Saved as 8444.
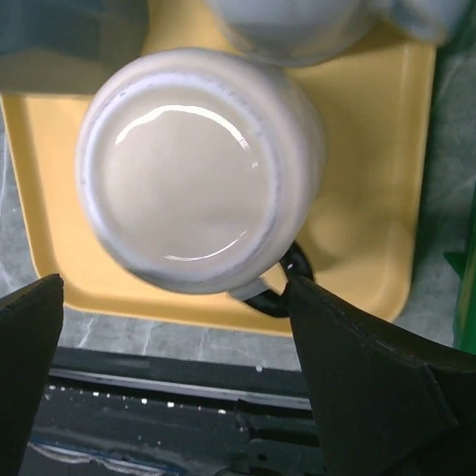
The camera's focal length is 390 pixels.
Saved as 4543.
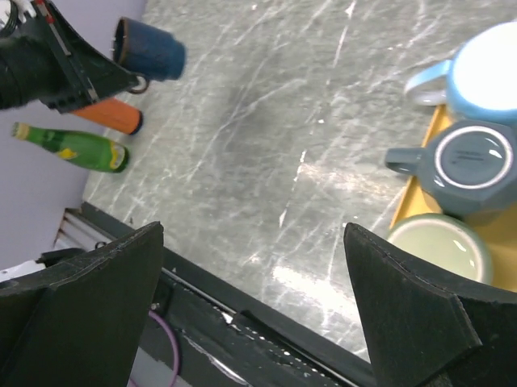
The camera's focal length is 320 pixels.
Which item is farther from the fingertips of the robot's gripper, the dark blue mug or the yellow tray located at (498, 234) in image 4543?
dark blue mug

